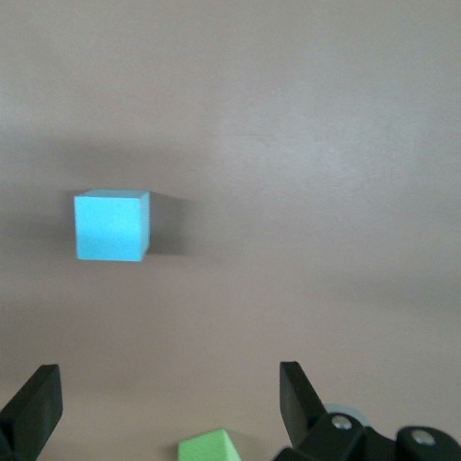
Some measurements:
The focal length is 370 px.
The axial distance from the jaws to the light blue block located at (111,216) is 17.8 cm.
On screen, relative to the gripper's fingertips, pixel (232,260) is higher.
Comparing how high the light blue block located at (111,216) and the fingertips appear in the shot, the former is higher.
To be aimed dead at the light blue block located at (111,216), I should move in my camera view up.
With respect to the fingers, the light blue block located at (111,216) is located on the left.
